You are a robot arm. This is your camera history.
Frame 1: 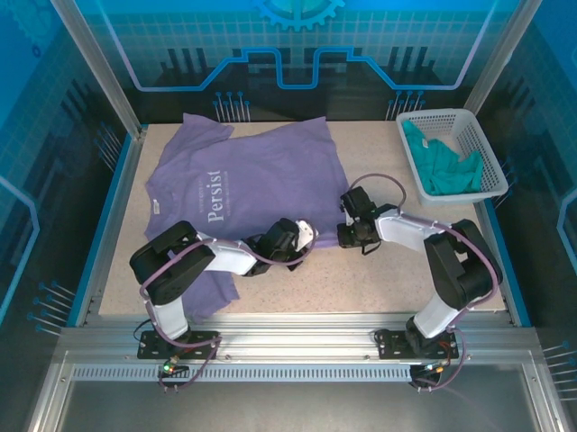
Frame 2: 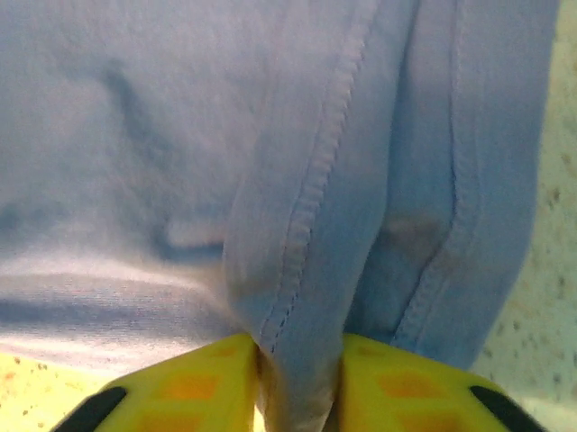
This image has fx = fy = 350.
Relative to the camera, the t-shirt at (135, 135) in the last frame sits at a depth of 10 cm.
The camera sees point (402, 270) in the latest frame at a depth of 9 cm.
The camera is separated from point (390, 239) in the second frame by 9 cm.
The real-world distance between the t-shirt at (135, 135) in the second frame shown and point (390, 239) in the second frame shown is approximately 8 cm.
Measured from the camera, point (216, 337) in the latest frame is 10 cm away.
